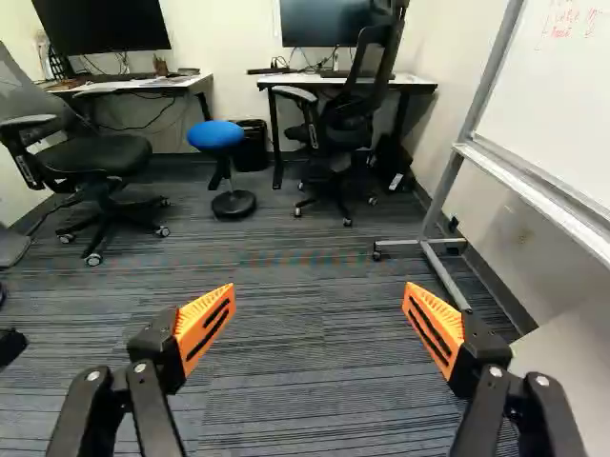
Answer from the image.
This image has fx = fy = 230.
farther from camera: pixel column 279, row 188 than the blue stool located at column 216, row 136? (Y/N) Y
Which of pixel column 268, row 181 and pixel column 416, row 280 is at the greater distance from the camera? pixel column 268, row 181
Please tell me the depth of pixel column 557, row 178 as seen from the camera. ~0.60m
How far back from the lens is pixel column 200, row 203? ~1.77m
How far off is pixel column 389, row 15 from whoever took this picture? ~1.01m
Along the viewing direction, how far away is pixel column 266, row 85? ~1.44m
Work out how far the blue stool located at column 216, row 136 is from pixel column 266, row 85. ~0.51m
